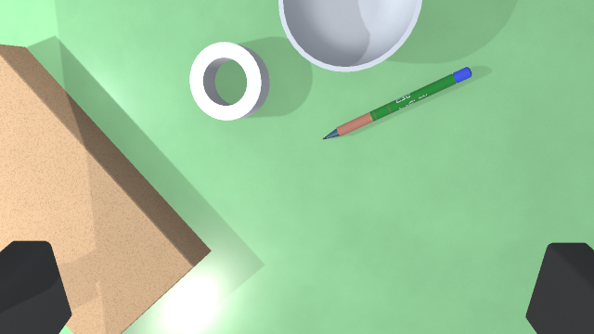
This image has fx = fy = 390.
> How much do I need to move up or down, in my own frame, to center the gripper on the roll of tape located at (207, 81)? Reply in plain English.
Relative to where the jaws point in the wrist view, the roll of tape is 0.006 m up.
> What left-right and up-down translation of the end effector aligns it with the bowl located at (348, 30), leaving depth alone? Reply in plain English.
In the wrist camera view, aligning the jaws with the bowl takes a move of 0.032 m to the right and 0.040 m up.
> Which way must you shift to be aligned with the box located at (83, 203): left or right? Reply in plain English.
To reach the box, the hand has to go left.
